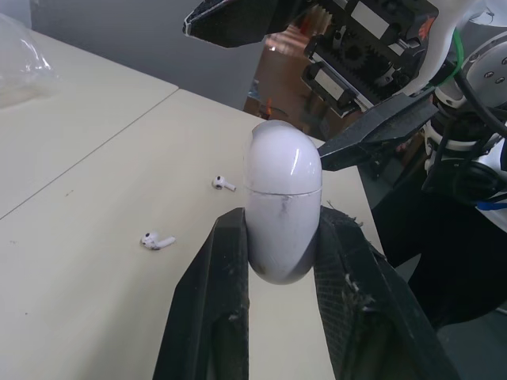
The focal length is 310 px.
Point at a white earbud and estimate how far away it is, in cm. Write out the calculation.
Location: (150, 241)
Edge pixels: (142, 238), (169, 244)
Size in pixels = √((169 - 142)² + (244 - 238)²) = 28 px
True size ≈ 2.6 cm
Distance from the camera = focal length · true size / size in pixels = 310 · 2.6 / 28 = 28.8 cm
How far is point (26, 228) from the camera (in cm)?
25.9
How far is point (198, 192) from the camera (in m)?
0.373
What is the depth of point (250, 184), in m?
0.081
